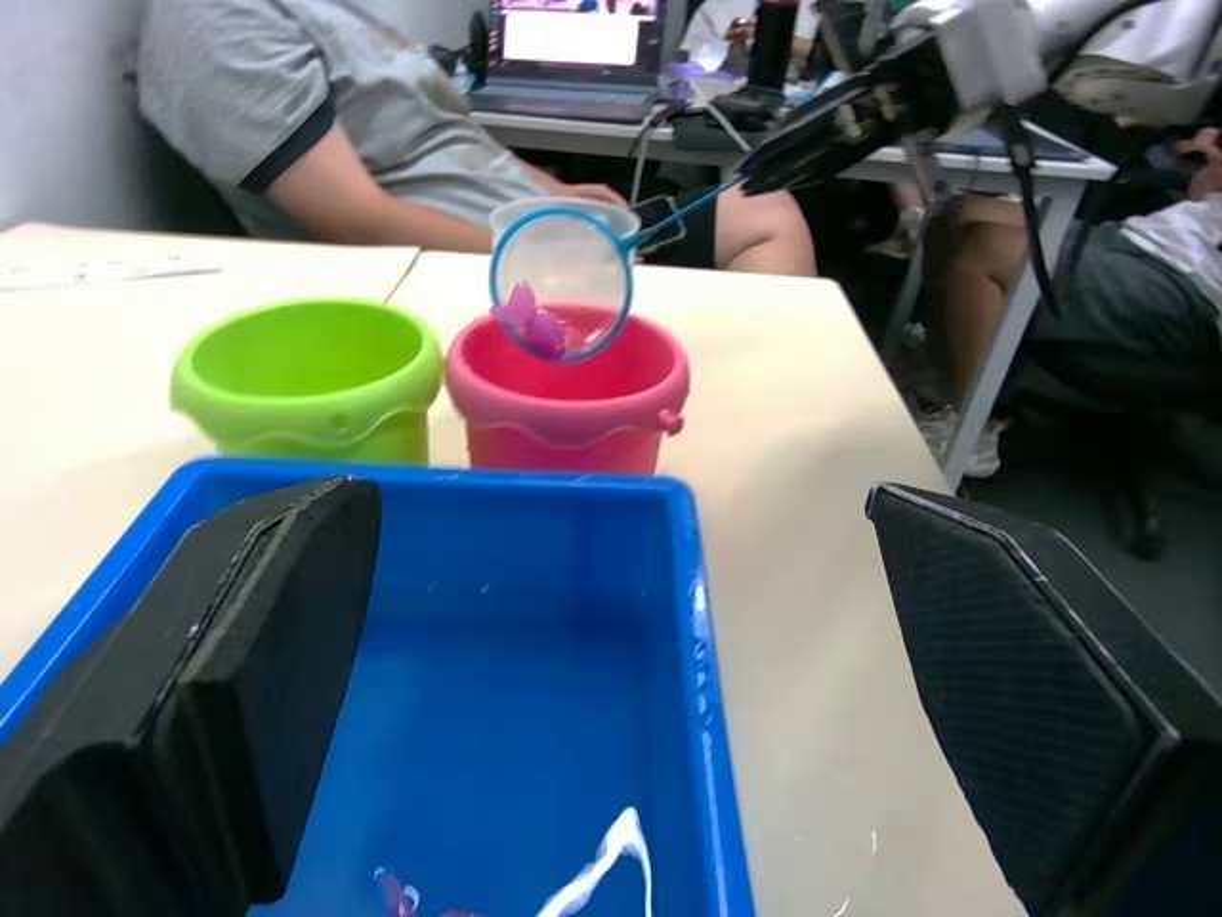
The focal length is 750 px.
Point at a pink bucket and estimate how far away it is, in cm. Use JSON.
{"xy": [600, 411], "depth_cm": 31.6}
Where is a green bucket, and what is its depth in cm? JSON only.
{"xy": [319, 377], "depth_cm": 39.0}
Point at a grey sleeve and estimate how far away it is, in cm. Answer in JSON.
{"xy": [235, 94], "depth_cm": 81.0}
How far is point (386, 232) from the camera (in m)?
0.895
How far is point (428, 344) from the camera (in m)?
0.340
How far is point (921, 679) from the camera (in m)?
0.090
